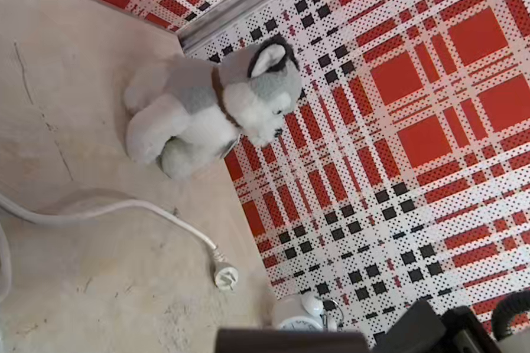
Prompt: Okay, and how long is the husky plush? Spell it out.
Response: Twenty-three centimetres

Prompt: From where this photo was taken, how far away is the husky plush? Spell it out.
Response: Fifty centimetres

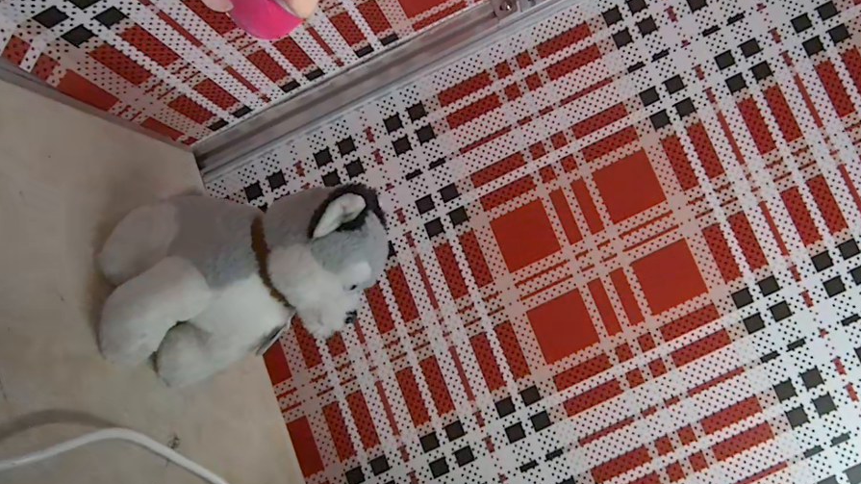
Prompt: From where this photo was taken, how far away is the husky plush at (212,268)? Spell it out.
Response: Fifty-three centimetres

